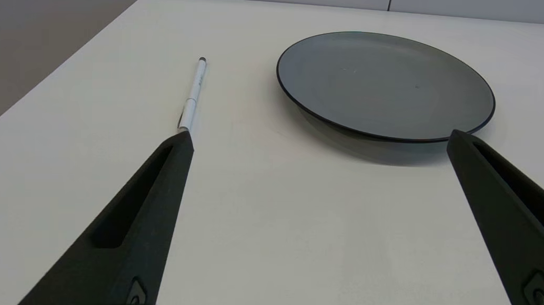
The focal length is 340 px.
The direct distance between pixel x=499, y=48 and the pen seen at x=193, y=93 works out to 17.6 in.
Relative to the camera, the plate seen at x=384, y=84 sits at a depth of 14.5 in.
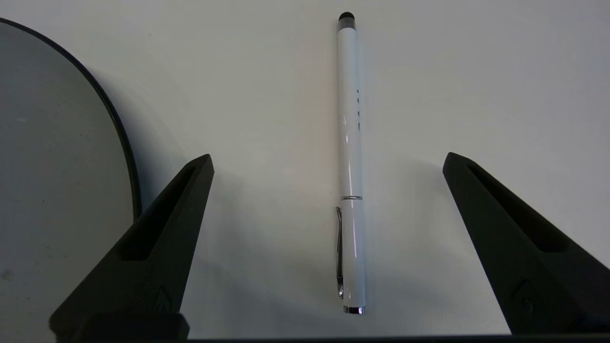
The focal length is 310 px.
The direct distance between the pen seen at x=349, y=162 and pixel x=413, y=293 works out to 2.5 in.
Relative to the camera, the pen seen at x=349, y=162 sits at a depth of 5.7 in.
